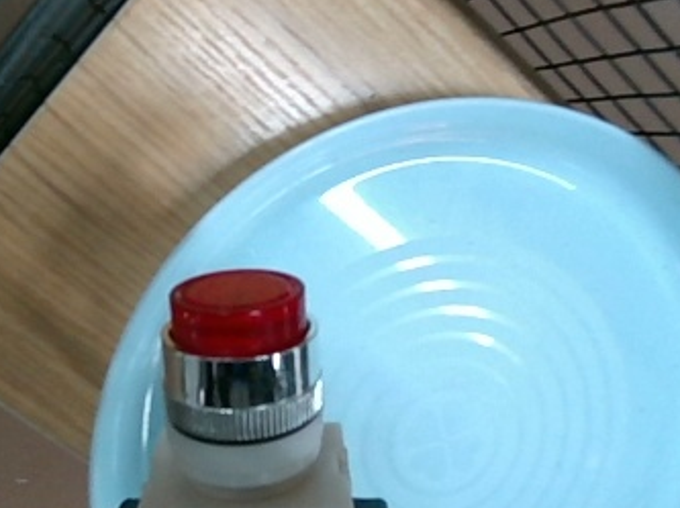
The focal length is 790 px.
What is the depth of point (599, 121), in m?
0.197
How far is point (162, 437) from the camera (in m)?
0.149
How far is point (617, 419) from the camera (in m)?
0.229
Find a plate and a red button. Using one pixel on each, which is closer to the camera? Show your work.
Plate: at (550, 339), depth ≈ 22.0 cm
Red button: at (227, 313), depth ≈ 12.5 cm
Depths: 12.5 < 22.0
Answer: red button
